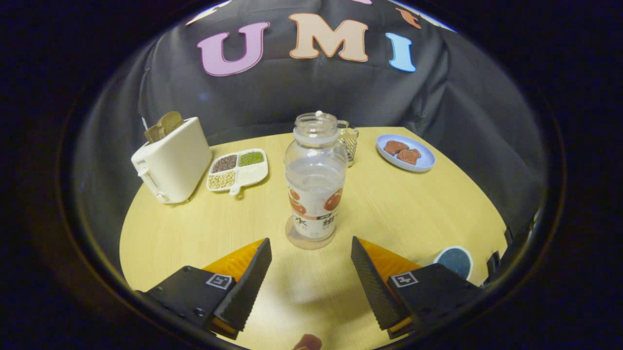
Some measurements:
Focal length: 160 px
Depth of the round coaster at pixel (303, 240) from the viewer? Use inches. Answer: 9.1
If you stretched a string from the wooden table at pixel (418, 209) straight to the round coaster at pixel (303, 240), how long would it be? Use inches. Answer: 9.5
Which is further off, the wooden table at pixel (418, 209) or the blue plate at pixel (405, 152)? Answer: blue plate
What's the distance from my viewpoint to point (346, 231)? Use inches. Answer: 9.7
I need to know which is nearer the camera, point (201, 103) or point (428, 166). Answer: point (428, 166)
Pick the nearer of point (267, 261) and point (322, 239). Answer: point (267, 261)
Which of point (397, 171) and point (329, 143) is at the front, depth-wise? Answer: point (329, 143)
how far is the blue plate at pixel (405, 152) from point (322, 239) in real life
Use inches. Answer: 15.2
